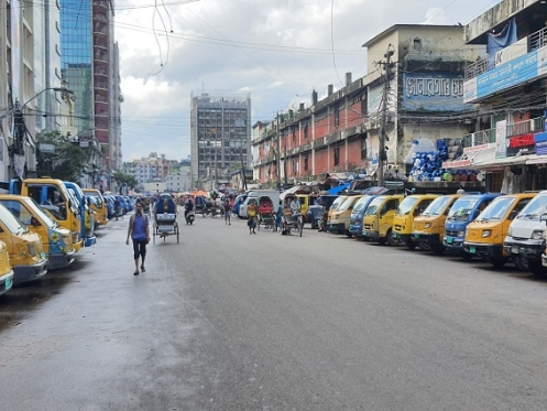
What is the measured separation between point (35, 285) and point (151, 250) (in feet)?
25.4

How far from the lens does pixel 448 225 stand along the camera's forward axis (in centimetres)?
1796

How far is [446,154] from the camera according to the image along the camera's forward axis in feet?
123

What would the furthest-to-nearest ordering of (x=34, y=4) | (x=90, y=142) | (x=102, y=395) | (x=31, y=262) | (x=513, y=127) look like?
(x=90, y=142) → (x=34, y=4) → (x=513, y=127) → (x=31, y=262) → (x=102, y=395)

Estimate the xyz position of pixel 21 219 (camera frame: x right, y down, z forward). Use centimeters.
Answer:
(-573, 33, 1402)

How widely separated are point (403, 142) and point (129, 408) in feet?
129

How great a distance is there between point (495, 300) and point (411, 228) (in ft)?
33.5

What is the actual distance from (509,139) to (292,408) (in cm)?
2560

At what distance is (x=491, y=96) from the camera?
3093 centimetres

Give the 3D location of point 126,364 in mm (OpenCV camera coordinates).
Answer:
(-1557, 1674, 6533)

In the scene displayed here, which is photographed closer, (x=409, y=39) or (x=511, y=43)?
(x=511, y=43)

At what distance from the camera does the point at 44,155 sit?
46.9 metres

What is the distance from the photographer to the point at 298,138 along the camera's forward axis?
234 feet

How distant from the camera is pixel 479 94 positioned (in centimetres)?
3133

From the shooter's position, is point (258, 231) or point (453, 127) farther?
point (453, 127)

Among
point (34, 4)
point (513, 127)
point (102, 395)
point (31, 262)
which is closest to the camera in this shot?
point (102, 395)

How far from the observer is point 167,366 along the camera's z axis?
21.1ft

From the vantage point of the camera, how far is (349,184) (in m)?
42.4

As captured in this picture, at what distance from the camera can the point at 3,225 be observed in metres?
11.4

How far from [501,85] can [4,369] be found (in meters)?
27.3

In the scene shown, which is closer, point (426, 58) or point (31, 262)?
point (31, 262)

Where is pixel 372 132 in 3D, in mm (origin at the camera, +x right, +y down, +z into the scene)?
(7295, -5352, 45932)

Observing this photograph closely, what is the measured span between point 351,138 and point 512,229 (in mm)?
36979
